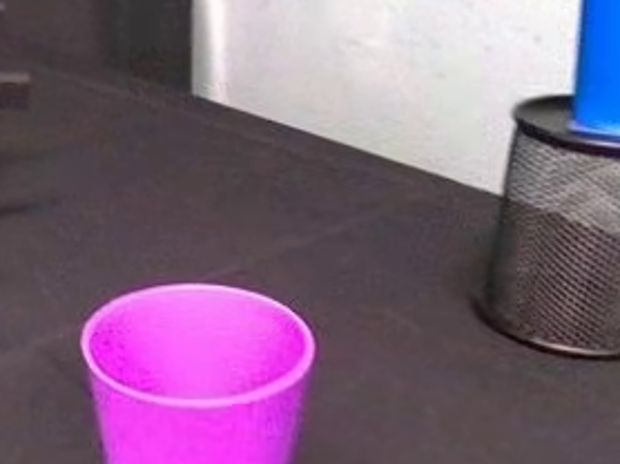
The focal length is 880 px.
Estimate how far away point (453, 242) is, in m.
0.502
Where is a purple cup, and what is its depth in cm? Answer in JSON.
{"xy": [199, 429], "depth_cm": 21.7}
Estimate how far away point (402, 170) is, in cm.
60.7
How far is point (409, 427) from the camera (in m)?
0.346
